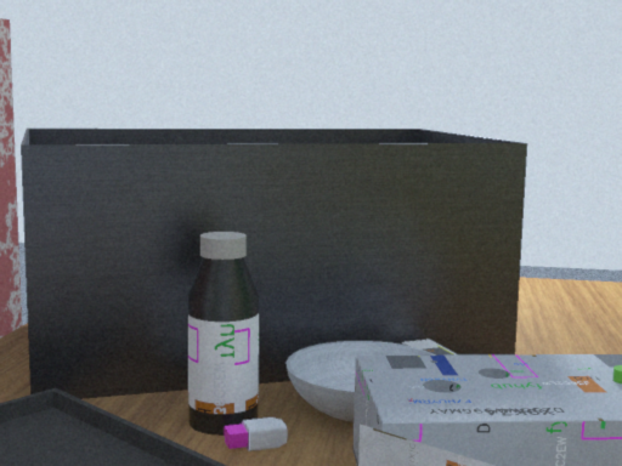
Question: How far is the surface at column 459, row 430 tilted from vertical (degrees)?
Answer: 0

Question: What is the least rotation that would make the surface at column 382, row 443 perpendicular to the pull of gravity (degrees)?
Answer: 90

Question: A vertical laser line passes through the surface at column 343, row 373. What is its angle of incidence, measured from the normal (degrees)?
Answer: 45

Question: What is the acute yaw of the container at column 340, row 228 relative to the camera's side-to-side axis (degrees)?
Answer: 17

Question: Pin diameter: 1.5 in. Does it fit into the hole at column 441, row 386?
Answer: No.

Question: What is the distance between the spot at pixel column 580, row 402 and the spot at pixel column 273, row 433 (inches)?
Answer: 7.5

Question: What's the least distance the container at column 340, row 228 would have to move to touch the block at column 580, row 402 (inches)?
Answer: 5.4

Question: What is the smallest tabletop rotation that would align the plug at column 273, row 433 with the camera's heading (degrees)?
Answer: 71

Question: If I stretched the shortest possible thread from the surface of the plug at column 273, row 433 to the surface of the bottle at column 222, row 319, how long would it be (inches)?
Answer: 0.5

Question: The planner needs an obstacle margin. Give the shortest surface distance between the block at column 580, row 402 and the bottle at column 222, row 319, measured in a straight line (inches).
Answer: 2.9

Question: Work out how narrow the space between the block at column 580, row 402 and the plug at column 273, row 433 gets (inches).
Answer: 1.7

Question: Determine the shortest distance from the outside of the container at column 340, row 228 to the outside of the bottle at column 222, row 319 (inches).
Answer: 1.7

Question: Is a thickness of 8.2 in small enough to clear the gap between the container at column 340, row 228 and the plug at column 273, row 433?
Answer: No.

